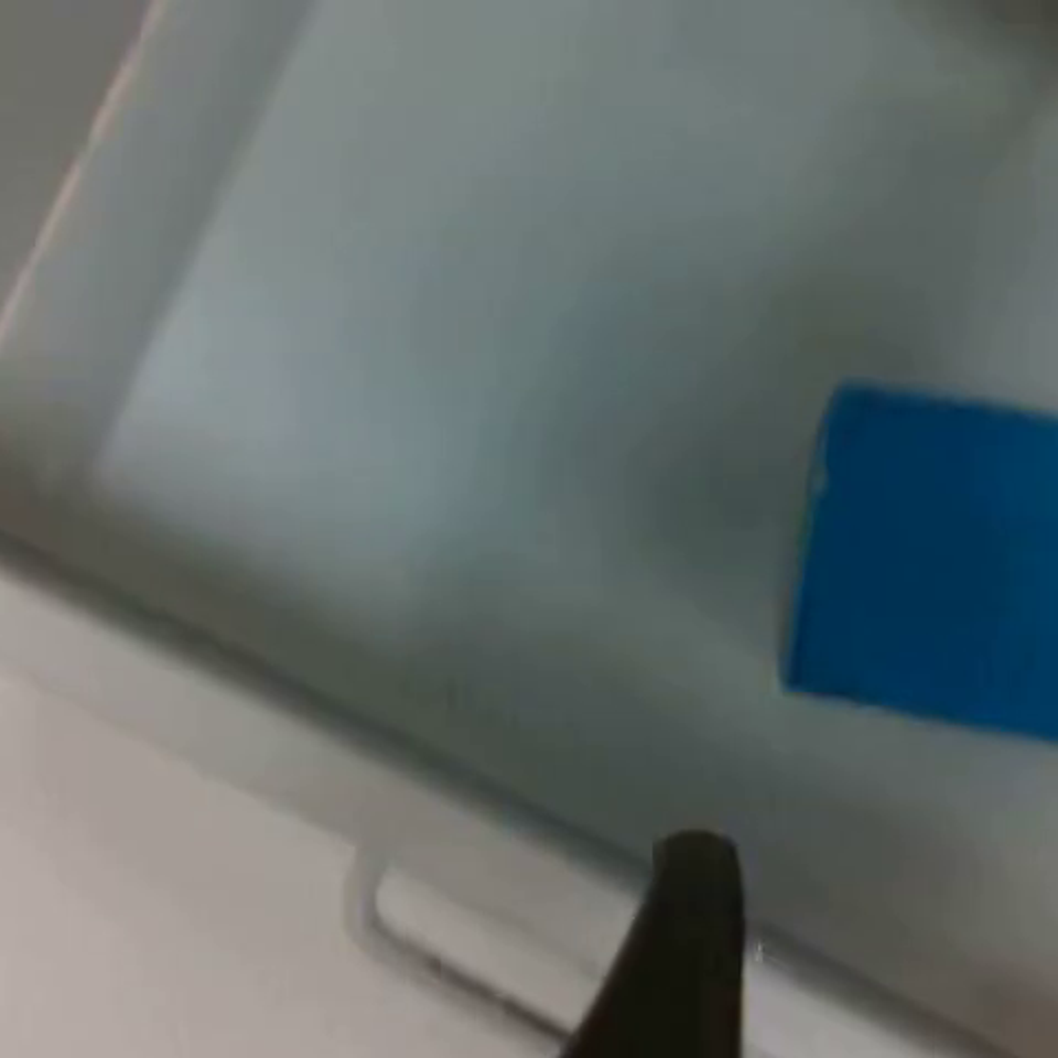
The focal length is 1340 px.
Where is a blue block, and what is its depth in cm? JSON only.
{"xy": [973, 534], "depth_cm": 20.4}
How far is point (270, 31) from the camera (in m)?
0.261
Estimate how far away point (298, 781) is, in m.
0.197
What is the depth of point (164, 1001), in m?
0.255
